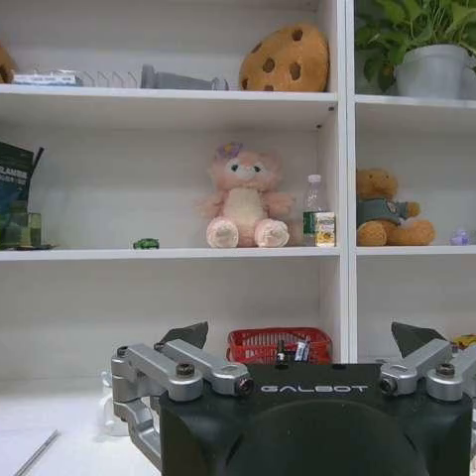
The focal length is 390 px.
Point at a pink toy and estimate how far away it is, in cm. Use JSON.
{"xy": [243, 208], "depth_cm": 94.4}
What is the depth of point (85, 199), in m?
1.039
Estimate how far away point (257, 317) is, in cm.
109.0
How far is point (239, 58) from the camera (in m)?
1.074
